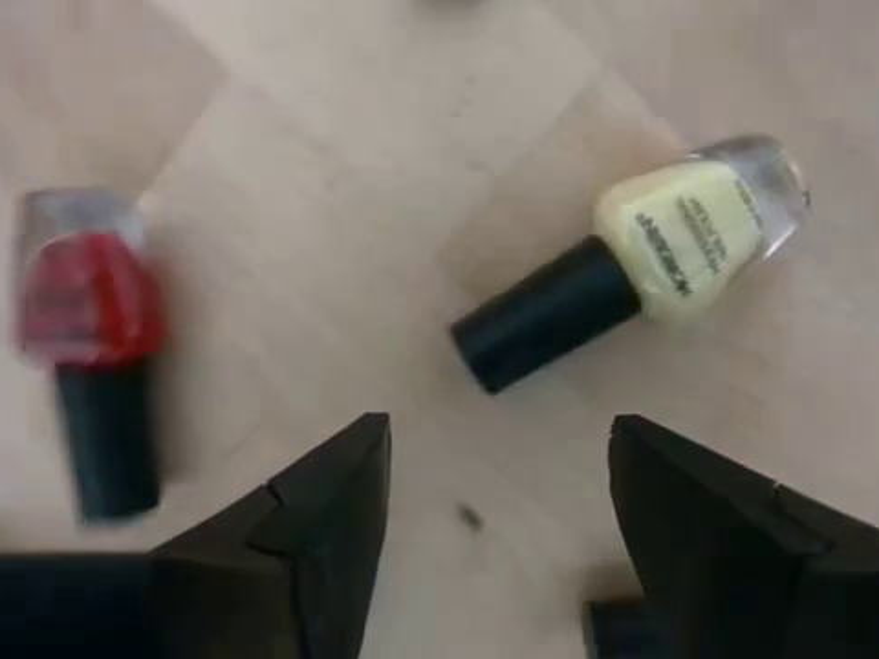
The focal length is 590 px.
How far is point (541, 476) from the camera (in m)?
0.116
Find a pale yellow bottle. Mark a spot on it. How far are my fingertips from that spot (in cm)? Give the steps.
Where the fingertips would meet: at (496, 433), depth ≈ 10.9 cm
Pale yellow bottle: at (702, 216), depth ≈ 9.7 cm
Forward = object depth - fingertip depth = 9.7 - 10.9 = -1.2 cm
Right of the fingertips ≈ 3.3 cm
Down from the fingertips ≈ -3.8 cm
Distance = sqrt(forward^2 + right^2 + down^2) = sqrt((-1.2)^2 + 3.3^2 + (-3.8)^2) = 5.2 cm
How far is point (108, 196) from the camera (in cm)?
11.3
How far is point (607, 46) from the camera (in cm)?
10.2
